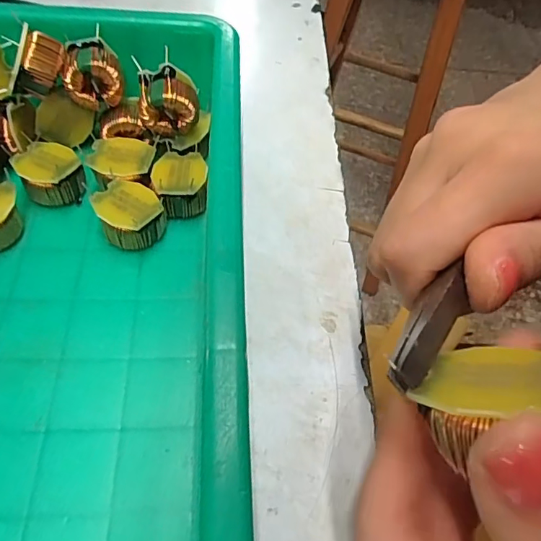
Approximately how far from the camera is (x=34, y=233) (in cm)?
22.4

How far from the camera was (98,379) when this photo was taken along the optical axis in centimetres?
18.7

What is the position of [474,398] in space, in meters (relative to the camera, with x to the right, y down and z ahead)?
(0.040, 0.025, 0.097)

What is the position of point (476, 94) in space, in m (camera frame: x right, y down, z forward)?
(0.717, -0.611, 1.703)

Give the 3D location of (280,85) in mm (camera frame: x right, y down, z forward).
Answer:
(7, -120, 315)

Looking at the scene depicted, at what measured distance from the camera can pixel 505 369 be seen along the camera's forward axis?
103 millimetres

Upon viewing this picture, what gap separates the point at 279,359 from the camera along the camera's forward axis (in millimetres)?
200

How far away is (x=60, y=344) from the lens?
19.4 centimetres

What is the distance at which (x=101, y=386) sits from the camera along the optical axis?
0.608 feet

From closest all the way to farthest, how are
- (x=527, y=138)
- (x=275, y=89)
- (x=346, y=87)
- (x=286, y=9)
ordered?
1. (x=527, y=138)
2. (x=275, y=89)
3. (x=286, y=9)
4. (x=346, y=87)

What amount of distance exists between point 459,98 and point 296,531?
1.843 metres

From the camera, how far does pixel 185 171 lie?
23.0 centimetres

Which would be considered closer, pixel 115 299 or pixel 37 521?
pixel 37 521

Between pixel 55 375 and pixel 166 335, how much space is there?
44 mm

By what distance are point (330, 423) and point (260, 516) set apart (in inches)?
1.62

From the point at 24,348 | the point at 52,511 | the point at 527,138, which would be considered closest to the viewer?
the point at 527,138

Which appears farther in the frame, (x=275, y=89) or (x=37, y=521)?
(x=275, y=89)

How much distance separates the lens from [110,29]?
23.2cm

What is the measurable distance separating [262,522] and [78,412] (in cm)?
7.7

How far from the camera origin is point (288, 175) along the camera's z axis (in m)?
0.266

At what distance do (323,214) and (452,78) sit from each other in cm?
170.2

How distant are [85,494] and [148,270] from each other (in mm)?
94

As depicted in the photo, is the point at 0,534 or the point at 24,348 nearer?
the point at 0,534
